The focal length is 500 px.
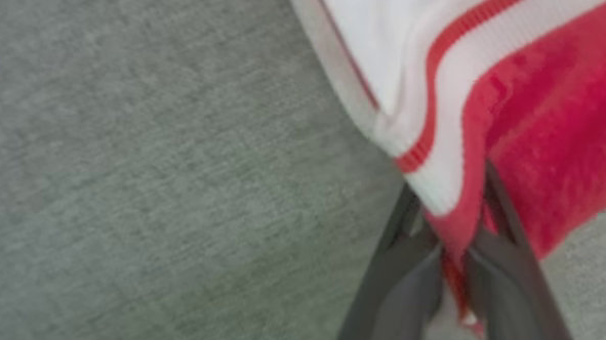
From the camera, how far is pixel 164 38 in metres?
0.100

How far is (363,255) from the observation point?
0.355ft

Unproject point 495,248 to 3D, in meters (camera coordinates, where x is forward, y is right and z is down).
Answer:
(0.077, 0.031, 0.013)

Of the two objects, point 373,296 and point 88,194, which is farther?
point 88,194

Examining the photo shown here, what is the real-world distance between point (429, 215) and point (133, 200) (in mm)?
58

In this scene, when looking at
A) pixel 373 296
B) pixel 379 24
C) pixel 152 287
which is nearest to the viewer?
pixel 373 296

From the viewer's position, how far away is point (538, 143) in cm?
9.5

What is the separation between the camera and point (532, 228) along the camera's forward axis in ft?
0.328

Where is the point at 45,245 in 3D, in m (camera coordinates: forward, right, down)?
(0.113, -0.049, 0.014)

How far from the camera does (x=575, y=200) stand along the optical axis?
9.8 centimetres

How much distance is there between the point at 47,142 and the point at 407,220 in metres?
0.069

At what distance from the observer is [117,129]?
0.105m

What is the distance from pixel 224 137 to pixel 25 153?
37 millimetres

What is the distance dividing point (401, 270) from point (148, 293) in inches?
2.34

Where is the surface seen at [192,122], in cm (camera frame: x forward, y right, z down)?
(10.4, -2.0, -0.9)

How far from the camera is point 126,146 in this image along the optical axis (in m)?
0.106

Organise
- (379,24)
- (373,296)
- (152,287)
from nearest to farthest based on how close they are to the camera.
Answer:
(373,296)
(379,24)
(152,287)

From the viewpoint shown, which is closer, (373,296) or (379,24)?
(373,296)

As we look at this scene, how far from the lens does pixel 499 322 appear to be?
6.7 cm

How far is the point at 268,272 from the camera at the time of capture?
111 mm

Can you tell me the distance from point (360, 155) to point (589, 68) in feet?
0.166

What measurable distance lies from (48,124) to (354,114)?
0.057 meters

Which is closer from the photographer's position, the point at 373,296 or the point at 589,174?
the point at 373,296
